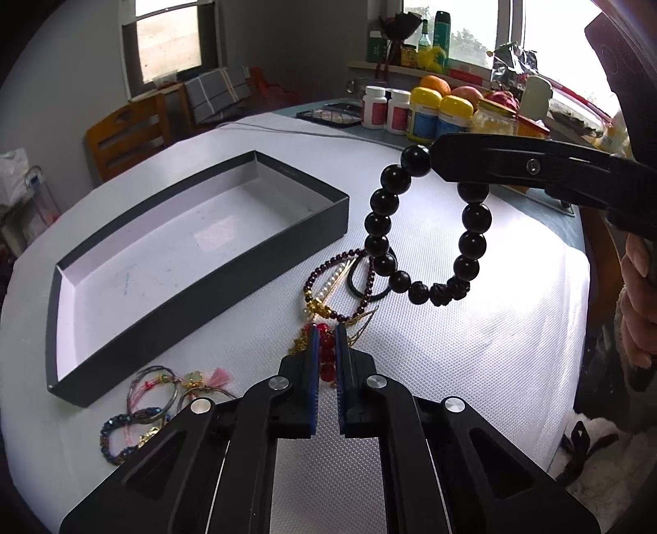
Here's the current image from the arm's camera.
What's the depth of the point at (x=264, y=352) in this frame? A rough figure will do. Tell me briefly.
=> It's about 16 cm away.
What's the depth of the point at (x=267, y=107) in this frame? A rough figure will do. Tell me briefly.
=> It's about 101 cm away.
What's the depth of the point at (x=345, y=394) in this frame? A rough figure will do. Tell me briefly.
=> It's about 7 cm away.
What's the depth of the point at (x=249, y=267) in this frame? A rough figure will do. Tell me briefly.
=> It's about 17 cm away.
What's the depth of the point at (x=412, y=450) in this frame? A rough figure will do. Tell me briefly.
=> It's about 5 cm away.
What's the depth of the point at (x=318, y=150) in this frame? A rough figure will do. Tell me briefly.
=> It's about 38 cm away.
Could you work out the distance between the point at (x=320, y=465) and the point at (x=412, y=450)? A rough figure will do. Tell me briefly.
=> Roughly 9 cm in a straight line.
